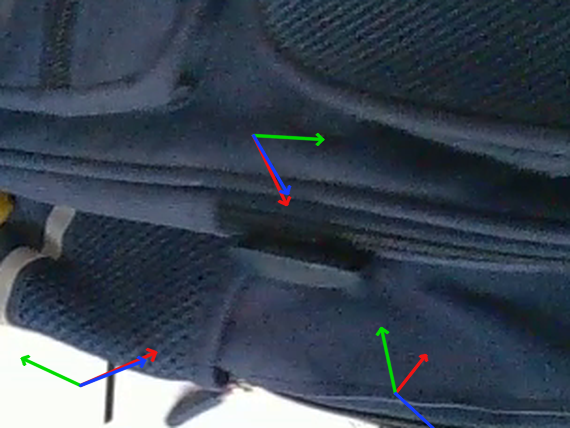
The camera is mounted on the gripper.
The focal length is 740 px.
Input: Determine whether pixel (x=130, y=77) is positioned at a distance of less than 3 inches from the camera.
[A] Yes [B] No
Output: B
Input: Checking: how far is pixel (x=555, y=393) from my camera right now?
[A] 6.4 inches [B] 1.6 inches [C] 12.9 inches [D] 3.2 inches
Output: A
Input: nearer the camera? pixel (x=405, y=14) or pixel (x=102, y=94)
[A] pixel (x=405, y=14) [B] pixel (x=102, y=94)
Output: A
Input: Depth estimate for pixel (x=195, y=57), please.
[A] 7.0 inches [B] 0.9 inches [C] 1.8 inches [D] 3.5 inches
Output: A
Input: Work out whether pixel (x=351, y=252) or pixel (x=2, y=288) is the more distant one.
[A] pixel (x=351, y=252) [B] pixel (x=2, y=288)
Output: B
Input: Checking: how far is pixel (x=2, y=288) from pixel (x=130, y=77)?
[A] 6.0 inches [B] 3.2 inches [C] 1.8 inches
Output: B
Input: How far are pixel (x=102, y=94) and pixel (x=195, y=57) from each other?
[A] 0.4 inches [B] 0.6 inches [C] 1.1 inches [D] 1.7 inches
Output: C
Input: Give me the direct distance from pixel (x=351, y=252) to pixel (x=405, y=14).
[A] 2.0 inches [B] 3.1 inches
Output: A
